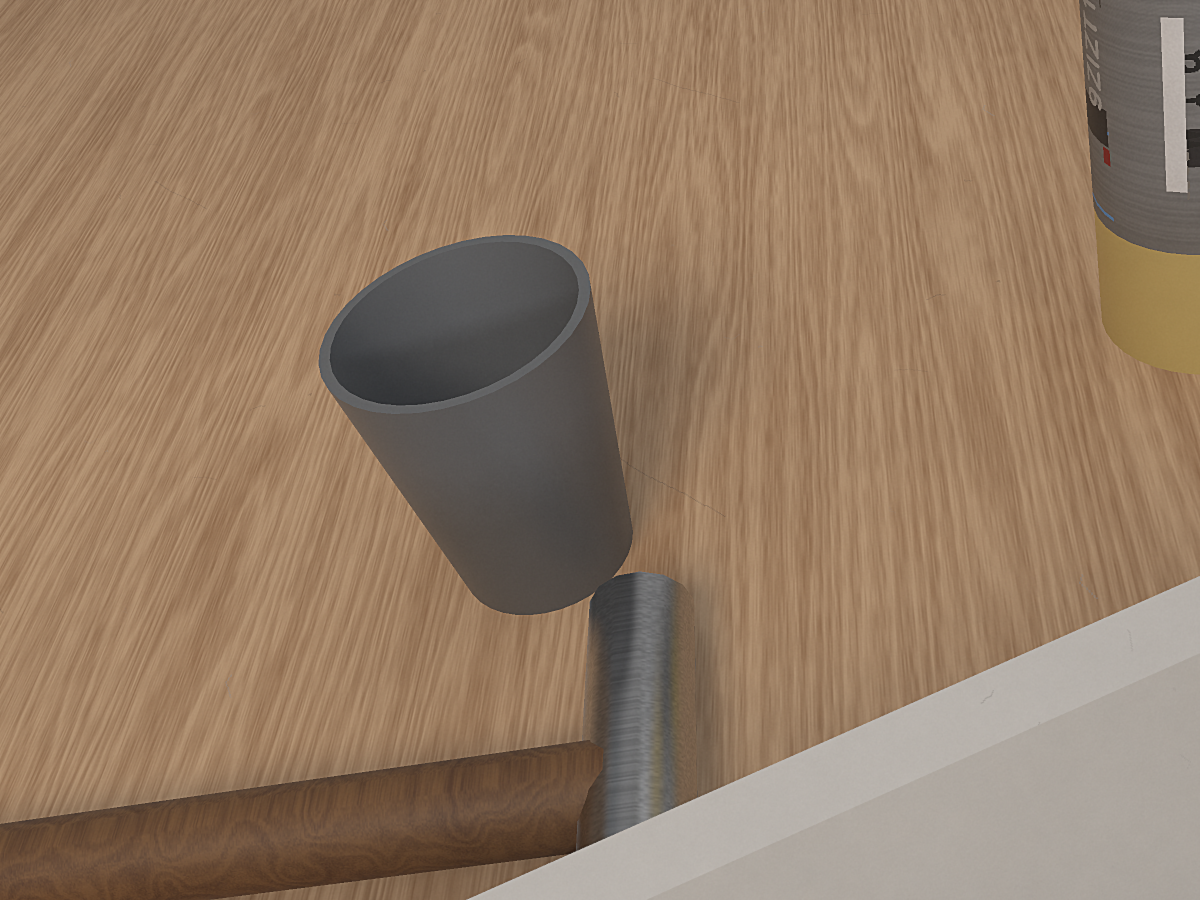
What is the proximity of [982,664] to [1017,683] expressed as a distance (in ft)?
0.522

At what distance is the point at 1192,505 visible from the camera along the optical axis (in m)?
0.378

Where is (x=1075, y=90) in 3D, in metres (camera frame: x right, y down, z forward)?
(0.167, -0.126, 0.533)

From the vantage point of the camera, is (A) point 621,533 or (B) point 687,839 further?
(A) point 621,533

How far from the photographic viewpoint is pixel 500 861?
0.343m

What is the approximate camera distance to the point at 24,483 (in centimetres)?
52.6

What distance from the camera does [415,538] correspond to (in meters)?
0.448

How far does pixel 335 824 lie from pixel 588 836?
0.062 metres

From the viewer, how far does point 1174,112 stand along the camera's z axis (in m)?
0.363

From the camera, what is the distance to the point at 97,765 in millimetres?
413

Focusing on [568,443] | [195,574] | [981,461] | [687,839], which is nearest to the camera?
[687,839]

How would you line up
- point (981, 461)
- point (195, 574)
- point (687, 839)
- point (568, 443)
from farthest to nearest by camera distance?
point (195, 574), point (981, 461), point (568, 443), point (687, 839)

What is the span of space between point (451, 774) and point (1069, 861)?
161mm

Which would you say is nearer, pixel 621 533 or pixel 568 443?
pixel 568 443

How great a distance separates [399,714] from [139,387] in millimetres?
215

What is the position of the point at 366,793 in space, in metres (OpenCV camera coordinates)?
(-0.053, 0.079, 0.347)

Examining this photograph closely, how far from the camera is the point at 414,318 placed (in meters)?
0.408

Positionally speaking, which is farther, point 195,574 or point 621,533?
point 195,574

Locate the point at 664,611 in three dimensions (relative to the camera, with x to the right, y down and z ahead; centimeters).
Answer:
(1.6, 3.9, 36.6)

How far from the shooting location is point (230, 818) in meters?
0.352

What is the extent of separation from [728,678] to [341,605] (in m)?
0.122

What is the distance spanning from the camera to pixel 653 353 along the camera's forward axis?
0.485 m
